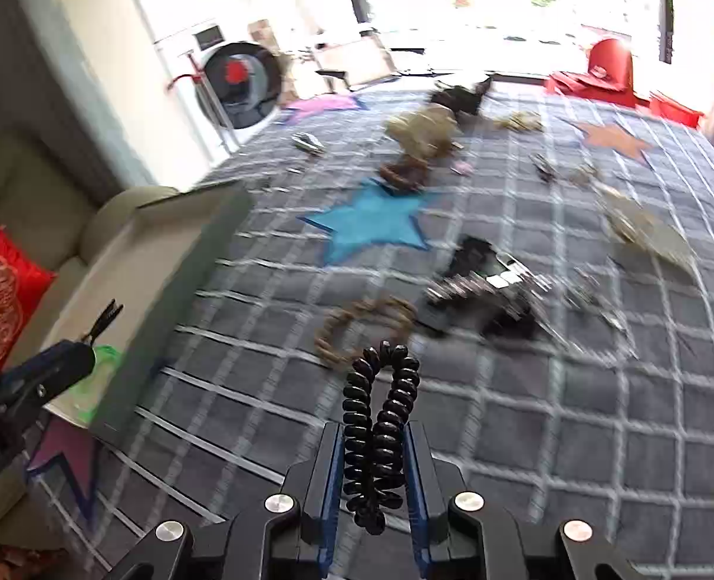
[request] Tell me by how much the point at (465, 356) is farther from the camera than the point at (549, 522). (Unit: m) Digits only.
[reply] 0.074
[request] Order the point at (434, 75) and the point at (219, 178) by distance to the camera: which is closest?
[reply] point at (219, 178)
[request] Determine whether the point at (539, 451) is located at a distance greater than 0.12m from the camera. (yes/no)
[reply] Yes
